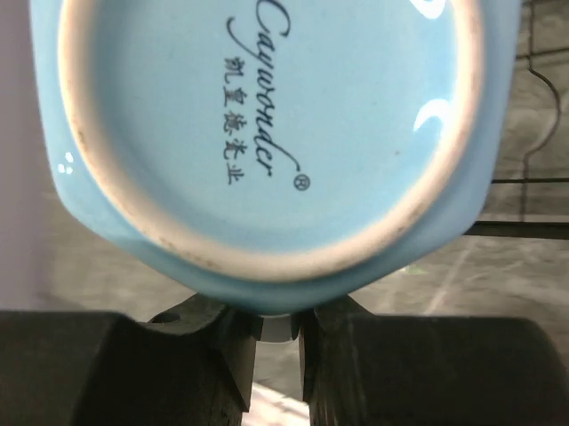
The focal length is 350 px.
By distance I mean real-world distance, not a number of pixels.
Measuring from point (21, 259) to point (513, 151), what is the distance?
71.4cm

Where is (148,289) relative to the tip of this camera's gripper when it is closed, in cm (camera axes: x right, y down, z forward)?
(-20.1, 9.5, 35.0)

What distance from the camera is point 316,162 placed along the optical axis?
0.072m

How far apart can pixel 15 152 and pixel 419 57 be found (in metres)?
0.676

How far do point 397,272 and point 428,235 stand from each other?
272 millimetres

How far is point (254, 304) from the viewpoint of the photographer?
0.080 m

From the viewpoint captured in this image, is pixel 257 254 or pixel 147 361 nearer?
pixel 147 361

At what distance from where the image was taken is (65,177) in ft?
0.245

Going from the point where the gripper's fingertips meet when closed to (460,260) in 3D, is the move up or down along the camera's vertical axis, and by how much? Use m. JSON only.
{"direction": "down", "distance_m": 0.025}

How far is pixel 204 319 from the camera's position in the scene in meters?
0.073

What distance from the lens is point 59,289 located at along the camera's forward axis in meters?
0.609

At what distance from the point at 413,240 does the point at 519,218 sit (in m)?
0.259

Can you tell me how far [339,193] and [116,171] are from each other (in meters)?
0.046

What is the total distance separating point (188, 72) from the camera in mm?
70

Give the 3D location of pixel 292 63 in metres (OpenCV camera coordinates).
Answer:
(0.000, -0.030, 0.070)

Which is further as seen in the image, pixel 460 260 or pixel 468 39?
pixel 460 260

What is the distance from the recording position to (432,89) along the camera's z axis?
70 millimetres

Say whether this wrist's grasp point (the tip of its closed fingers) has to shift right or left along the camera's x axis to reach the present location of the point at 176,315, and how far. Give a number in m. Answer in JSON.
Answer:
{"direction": "left", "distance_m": 0.020}

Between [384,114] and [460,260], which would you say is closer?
[384,114]

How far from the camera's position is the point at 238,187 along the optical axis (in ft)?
0.237

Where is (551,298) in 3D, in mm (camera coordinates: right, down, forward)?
(210, 71, 278)

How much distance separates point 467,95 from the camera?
2.73 inches

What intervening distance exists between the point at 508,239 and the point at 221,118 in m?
0.294

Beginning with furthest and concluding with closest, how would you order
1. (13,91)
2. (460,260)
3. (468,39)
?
(13,91) → (460,260) → (468,39)

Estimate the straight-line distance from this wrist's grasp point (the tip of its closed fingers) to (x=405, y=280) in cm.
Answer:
21.9

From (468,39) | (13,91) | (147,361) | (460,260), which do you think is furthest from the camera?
(13,91)

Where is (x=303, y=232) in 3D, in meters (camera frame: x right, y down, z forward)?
(0.003, 0.005, 0.073)
